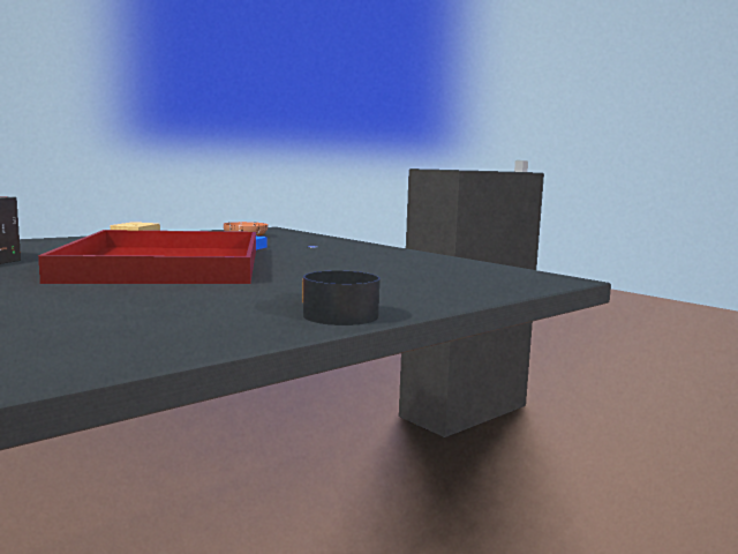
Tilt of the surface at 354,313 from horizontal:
89 deg
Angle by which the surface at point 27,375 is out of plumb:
90 deg
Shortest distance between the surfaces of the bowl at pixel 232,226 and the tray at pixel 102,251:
0.171m
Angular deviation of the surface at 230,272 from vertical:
0 deg
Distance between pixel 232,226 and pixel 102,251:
0.296m
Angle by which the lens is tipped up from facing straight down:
80 deg
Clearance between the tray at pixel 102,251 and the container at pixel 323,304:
0.157m
